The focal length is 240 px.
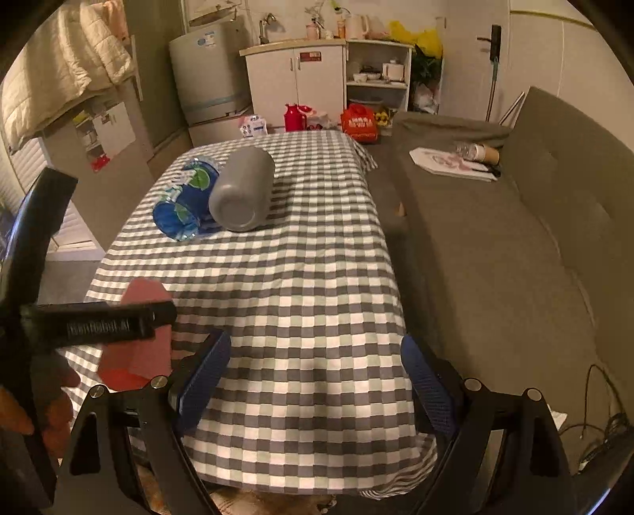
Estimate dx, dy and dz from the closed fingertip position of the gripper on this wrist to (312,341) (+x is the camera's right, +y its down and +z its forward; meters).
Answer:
(-0.005, 0.023, 0.060)

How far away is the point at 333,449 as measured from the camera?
13.4 cm

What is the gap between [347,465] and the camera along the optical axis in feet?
0.410

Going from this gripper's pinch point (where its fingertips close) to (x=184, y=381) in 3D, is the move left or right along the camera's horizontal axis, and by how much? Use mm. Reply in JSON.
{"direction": "left", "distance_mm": 47}

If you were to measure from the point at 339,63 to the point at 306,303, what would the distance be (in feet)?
5.891

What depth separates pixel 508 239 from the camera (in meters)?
0.530

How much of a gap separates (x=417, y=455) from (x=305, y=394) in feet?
0.320

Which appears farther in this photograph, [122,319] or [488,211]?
[488,211]

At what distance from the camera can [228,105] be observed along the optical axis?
145.2 cm

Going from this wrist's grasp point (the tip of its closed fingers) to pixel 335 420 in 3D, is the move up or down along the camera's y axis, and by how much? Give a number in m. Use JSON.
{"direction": "down", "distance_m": 0.072}

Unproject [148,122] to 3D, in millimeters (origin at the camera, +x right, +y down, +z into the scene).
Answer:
(-1157, -983, 1153)

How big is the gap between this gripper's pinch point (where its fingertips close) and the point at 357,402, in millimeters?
71

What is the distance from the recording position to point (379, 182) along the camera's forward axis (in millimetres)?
1268

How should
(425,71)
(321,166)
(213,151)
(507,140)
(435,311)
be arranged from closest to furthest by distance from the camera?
(321,166) < (213,151) < (435,311) < (507,140) < (425,71)

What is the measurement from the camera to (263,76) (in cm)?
135.4

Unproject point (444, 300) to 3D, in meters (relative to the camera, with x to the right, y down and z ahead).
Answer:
(0.279, 0.075, 0.483)

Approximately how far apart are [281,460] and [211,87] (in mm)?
2017

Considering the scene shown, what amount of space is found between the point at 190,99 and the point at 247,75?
494 millimetres

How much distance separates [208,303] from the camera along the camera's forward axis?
218mm

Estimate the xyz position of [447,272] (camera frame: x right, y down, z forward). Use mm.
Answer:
(293, 14, 498)

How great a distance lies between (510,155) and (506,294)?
2.280 ft

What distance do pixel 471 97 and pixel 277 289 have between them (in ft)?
5.602

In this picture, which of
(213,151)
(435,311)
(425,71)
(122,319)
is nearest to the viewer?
(122,319)

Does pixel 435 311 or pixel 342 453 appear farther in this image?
pixel 435 311

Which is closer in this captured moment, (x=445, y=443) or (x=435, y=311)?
(x=445, y=443)

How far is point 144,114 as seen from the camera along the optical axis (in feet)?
3.567

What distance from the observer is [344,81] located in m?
1.367
